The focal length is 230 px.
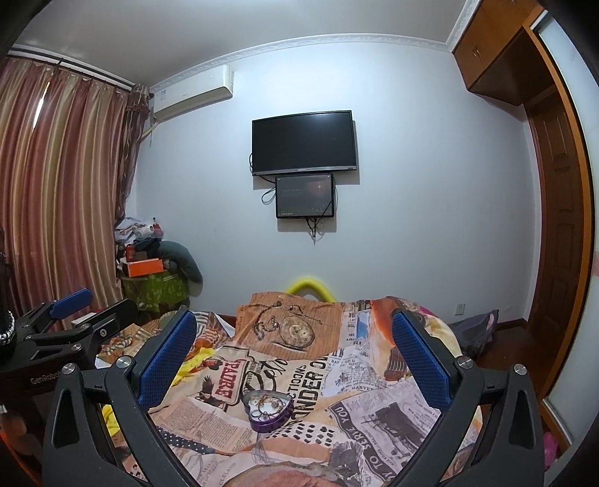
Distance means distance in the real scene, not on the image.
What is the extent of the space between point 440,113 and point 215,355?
204.7 centimetres

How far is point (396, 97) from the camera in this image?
1.346m

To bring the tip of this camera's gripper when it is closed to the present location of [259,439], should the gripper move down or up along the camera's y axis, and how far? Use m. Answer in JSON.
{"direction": "down", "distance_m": 0.308}

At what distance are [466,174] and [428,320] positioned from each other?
4.170ft

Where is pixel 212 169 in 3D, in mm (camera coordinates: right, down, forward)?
(-648, -639, 1739)

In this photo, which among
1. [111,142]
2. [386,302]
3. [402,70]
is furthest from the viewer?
[111,142]

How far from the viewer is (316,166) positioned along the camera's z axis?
1485mm

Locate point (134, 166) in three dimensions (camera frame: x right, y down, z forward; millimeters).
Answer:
(-1603, -826, 1851)

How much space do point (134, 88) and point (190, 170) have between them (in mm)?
1253

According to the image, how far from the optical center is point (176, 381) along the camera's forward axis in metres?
0.476

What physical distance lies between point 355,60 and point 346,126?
699 millimetres

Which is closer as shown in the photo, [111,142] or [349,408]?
[349,408]

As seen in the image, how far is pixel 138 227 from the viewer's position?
1666 mm

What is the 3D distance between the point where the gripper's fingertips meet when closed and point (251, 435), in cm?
36.9

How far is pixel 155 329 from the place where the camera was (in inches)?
41.94

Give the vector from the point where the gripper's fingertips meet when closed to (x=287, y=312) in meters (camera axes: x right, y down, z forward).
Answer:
(-0.018, 0.207, 0.719)

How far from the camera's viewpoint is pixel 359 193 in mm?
1514

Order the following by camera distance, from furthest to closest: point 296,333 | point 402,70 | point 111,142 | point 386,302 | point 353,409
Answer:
1. point 111,142
2. point 402,70
3. point 386,302
4. point 296,333
5. point 353,409

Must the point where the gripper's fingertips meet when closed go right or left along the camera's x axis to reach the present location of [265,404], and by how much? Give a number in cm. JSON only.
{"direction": "left", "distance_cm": 5.3}

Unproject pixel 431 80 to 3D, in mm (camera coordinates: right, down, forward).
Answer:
(1127, -1348, 1241)

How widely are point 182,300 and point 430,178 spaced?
7.106 ft

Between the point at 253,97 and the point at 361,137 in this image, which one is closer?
the point at 361,137

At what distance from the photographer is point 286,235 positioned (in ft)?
5.464

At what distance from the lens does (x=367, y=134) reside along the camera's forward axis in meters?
1.443

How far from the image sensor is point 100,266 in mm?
1385

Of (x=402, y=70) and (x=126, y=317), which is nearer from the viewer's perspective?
(x=126, y=317)

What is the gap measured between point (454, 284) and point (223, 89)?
7.839 ft
